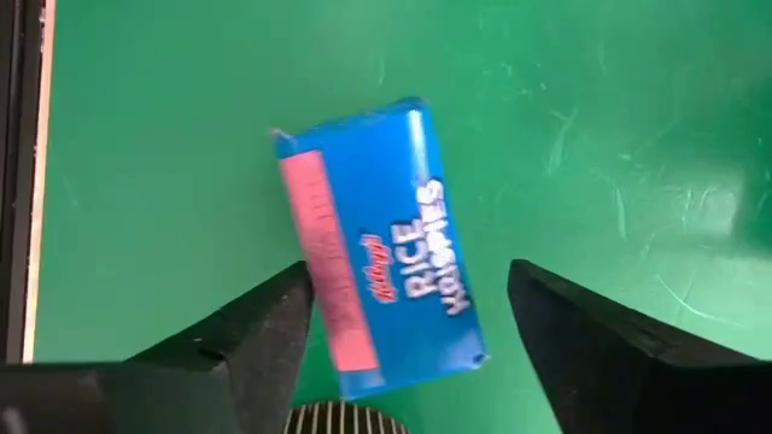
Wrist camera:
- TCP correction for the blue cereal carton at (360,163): Left: 1.6 cm, up: 3.5 cm.
